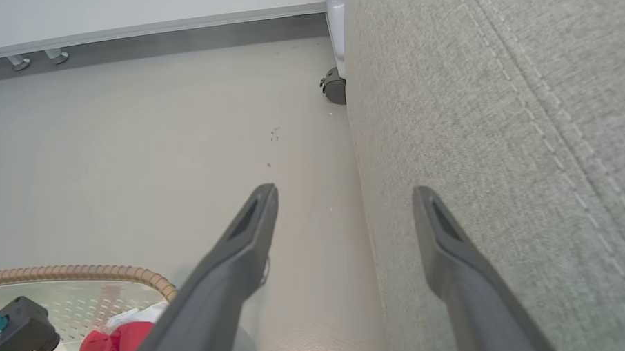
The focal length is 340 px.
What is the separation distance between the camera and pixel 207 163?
0.53 metres

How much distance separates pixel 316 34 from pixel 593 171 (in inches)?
26.22

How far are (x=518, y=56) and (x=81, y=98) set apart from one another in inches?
29.44

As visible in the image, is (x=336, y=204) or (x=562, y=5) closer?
(x=562, y=5)

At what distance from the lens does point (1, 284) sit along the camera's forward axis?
29.2cm

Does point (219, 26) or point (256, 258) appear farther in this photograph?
point (219, 26)

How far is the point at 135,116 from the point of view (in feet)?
2.00

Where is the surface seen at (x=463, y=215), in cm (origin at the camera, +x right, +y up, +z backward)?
(5.6, -1.5, -12.3)

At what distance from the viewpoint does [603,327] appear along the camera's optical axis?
7.9cm

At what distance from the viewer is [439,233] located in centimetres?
8.5

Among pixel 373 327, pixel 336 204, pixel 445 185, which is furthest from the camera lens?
pixel 336 204

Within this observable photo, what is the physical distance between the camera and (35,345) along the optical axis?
0.793 ft

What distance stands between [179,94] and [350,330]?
49.8 centimetres

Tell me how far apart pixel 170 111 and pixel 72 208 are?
0.21m

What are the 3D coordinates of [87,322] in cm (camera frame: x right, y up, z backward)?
(-22.2, -14.5, -34.4)

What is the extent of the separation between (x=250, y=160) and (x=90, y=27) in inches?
16.35

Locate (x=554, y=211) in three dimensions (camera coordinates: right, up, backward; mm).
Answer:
(70, -11, -94)

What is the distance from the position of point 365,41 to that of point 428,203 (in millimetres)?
175

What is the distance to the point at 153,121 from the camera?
1.951 feet

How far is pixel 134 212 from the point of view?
0.49 meters

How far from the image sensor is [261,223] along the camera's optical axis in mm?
93

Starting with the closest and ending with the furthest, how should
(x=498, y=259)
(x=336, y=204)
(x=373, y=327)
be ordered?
1. (x=498, y=259)
2. (x=373, y=327)
3. (x=336, y=204)
